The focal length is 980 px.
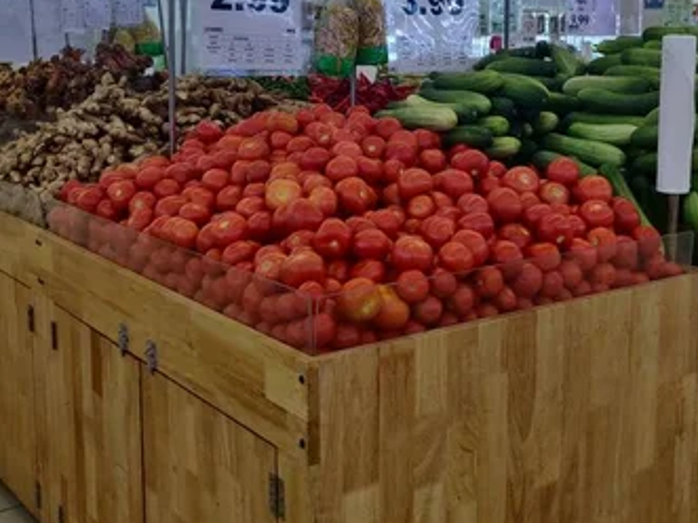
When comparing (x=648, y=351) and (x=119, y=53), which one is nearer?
(x=648, y=351)

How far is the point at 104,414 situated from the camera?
110 inches

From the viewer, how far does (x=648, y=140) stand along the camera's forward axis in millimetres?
2680

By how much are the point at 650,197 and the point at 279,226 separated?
1.13m

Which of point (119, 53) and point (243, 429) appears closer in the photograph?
point (243, 429)

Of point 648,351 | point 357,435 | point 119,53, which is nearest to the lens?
point 357,435

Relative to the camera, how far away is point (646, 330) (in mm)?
2430

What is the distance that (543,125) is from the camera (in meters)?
2.98

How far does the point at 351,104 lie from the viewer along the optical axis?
3.72m

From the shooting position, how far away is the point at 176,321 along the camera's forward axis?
231 centimetres

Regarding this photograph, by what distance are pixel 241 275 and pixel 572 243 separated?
2.66 ft

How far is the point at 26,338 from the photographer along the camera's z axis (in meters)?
3.31

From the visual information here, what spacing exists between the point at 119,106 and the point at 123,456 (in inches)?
66.4

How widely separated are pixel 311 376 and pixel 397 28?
2128mm

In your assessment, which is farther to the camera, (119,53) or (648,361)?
(119,53)

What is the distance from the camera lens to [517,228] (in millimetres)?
2362

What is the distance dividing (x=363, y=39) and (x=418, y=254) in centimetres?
168

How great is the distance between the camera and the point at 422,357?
2.00m

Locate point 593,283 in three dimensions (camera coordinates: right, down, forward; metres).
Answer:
(0.59, 0.05, 2.33)

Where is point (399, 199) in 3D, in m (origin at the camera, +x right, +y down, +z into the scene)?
(0.13, -0.16, 2.47)

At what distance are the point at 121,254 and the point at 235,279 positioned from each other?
612 mm

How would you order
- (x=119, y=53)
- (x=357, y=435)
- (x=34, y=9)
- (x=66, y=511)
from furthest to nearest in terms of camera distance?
(x=34, y=9), (x=119, y=53), (x=66, y=511), (x=357, y=435)

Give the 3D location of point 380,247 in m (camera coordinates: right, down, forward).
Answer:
(0.07, -0.03, 2.15)
